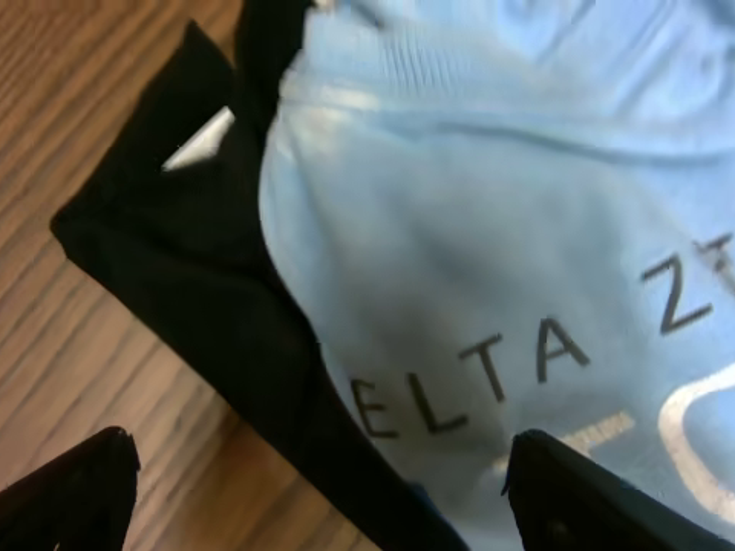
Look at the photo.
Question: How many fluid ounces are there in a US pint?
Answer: There are 16 US fluid ounces in a US pint.

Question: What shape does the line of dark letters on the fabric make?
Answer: A curved arc

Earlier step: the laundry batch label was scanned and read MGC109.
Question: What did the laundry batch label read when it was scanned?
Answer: The laundry batch label read MGC109.

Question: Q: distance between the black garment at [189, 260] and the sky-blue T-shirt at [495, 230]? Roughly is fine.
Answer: 9 cm

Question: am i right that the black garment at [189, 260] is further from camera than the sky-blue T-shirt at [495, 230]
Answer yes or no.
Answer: Yes

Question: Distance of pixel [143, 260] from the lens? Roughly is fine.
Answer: 14 cm

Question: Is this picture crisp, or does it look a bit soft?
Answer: It looks a bit soft and blurry.

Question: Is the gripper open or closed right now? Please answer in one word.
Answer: Open

